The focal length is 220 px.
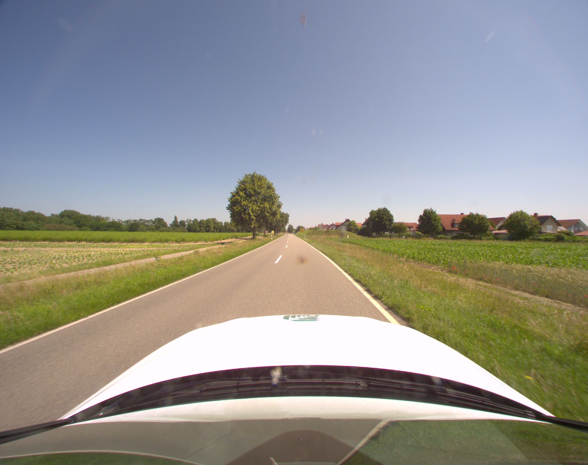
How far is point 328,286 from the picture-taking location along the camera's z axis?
20.3 feet

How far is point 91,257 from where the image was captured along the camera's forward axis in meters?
21.4

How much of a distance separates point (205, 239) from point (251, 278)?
1586 inches

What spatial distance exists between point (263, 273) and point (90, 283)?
5.18 meters

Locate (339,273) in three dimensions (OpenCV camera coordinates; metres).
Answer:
(1.51, 1.52, 7.92)

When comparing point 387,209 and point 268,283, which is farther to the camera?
point 387,209

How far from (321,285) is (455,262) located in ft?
34.2

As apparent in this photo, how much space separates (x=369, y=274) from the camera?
615cm

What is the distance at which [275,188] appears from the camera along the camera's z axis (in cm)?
3824

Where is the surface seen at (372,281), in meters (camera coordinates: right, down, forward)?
(1.91, 1.27, 5.65)

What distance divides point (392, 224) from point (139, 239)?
236 feet

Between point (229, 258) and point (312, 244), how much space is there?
14.9m

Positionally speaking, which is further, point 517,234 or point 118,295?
point 517,234

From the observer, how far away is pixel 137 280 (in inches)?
265

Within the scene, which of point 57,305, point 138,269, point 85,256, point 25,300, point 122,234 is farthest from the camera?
point 122,234

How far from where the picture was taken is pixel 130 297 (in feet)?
18.3

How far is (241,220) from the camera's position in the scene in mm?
37546

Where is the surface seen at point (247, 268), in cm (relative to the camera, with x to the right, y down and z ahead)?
(-229, 164, 988)

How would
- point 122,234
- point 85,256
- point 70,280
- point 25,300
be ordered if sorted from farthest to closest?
1. point 122,234
2. point 85,256
3. point 70,280
4. point 25,300

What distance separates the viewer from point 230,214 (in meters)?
37.8

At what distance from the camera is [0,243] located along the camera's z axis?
123ft

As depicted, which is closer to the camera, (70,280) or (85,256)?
(70,280)

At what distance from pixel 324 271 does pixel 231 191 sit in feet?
110
